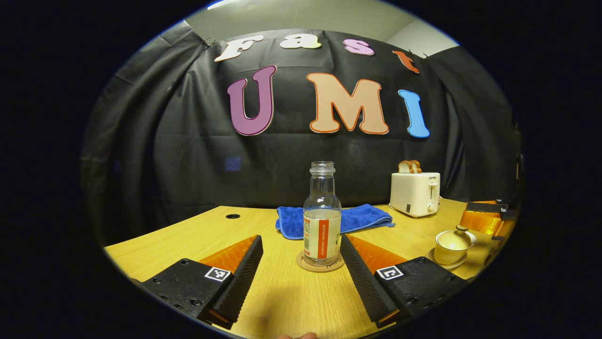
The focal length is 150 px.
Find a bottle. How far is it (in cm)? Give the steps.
Pixel: (322, 203)
Endpoints: (303, 213), (341, 213)
Span in pixels = 341 − 303 = 38 px
Actual span ≈ 5.3 cm
Distance = focal length × actual span / span in pixels = 150 × 5.3 / 38 = 20.9 cm
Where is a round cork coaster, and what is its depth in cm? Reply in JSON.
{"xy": [322, 269], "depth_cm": 18.6}
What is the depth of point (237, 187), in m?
0.576
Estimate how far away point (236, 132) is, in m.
0.559
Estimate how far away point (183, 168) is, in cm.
54.7
